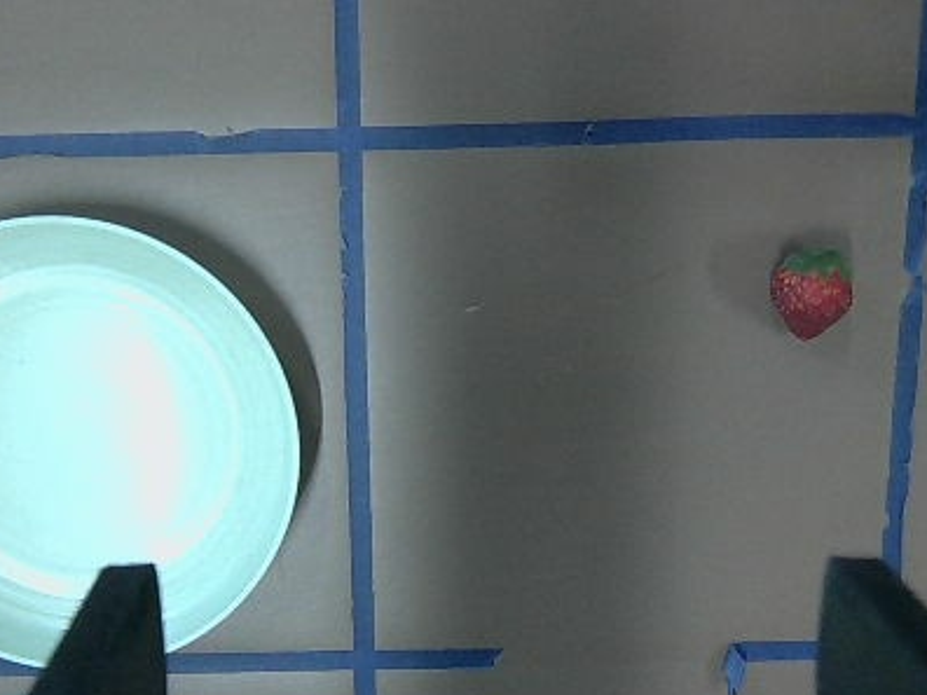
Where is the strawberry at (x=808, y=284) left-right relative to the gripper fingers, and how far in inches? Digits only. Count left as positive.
-5.6
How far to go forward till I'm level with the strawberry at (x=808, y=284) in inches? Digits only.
11.3
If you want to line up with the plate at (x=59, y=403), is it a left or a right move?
left
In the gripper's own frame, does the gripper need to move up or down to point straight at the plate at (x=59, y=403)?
down
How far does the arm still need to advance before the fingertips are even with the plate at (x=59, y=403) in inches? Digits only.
12.0
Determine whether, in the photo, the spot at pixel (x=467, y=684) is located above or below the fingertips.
below
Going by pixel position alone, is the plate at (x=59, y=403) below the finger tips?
no
